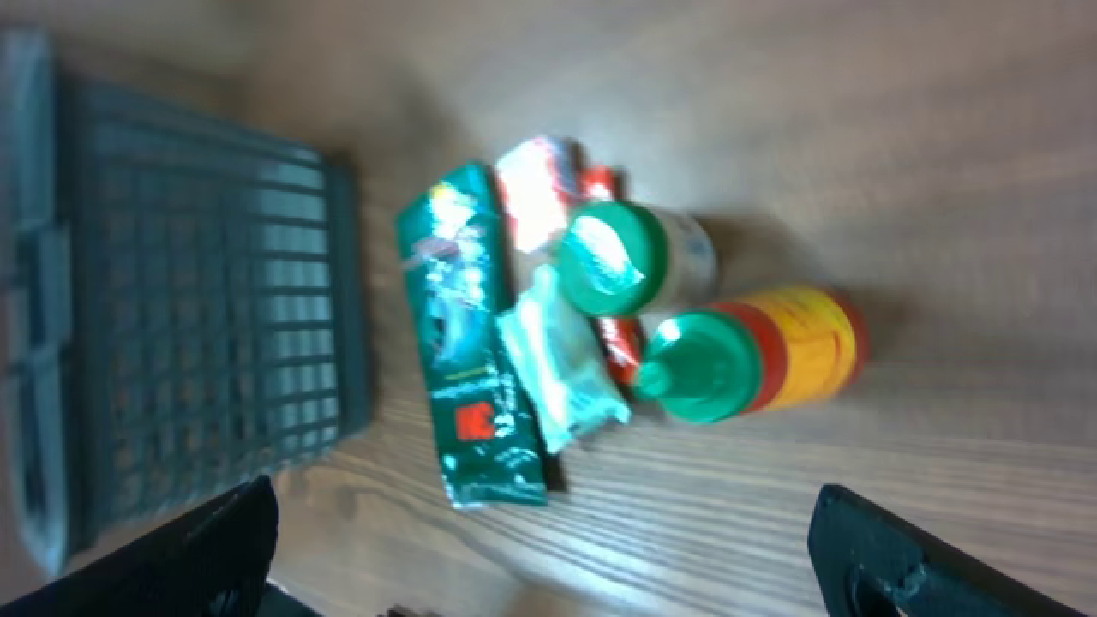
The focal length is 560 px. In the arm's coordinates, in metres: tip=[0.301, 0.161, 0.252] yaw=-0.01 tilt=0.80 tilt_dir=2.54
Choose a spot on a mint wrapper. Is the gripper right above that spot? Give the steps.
Mint wrapper: at (448, 225)
Going straight down, the gripper lands at: (846, 377)
Gap right in the picture ≈ -0.326 m
Gap up in the picture ≈ 0.102 m
Picture right, in the arm's axes = (cos(yaw), sin(yaw)) = (cos(-0.01), sin(-0.01)) = (1.000, -0.010)
Picture up, in the arm's axes = (-sin(yaw), cos(yaw)) = (0.010, 1.000)
Move = gap right · picture right + gap up · picture up = -0.326 · (1.000, -0.010) + 0.102 · (0.010, 1.000) = (-0.325, 0.105) m
Goal = tip + move = (0.301, 0.161) + (-0.325, 0.105) = (-0.024, 0.266) m
Distance to move = √((-0.325)² + 0.105²) = 0.342 m
Lined up (within 0.02 m)? 0.342 ≥ 0.02, so no
